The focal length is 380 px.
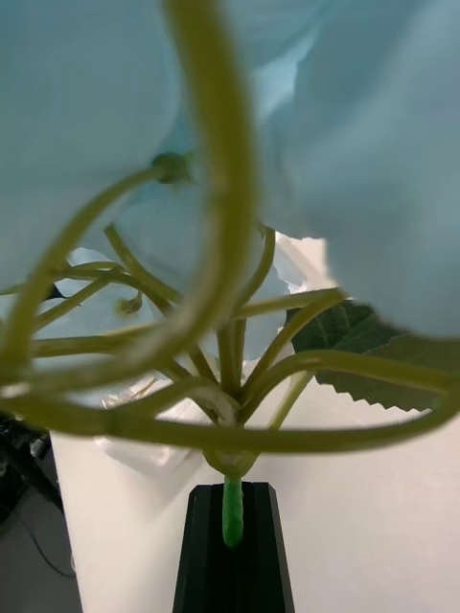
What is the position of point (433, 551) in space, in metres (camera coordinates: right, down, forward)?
(0.175, 0.205, 0.313)

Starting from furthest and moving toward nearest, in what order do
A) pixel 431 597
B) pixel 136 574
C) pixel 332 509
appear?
pixel 136 574, pixel 332 509, pixel 431 597

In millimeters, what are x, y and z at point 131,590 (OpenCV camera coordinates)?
(-119, 362, 476)

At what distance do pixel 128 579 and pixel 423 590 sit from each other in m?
0.36

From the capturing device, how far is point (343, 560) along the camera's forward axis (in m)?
0.35

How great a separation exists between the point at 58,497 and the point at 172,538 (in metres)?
0.98

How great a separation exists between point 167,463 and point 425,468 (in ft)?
1.02

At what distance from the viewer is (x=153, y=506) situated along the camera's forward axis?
1.735 feet

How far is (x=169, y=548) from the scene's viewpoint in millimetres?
475

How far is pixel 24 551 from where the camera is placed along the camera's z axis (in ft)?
6.12

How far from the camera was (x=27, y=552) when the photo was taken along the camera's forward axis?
72.69 inches

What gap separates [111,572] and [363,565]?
35.7 centimetres

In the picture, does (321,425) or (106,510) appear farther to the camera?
(106,510)

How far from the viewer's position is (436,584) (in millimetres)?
301

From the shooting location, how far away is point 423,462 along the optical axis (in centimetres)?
35.2

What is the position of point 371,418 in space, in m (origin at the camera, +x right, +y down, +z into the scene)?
(0.158, 0.119, 0.405)

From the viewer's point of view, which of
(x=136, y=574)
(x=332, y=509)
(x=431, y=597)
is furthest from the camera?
(x=136, y=574)

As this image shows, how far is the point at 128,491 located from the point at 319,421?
0.33 metres

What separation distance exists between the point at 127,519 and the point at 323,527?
0.31 m

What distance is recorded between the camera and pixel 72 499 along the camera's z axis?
65.1 centimetres

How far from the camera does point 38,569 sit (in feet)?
5.68

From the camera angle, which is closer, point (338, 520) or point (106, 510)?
point (338, 520)
